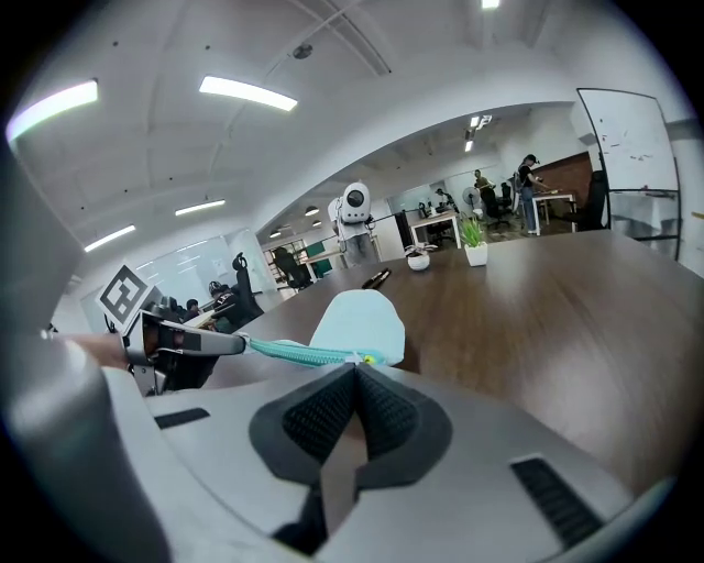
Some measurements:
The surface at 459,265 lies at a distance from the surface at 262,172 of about 4.95m.
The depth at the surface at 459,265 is 0.39m.
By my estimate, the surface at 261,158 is 3.21m from the camera.
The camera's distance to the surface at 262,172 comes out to 3.46m.
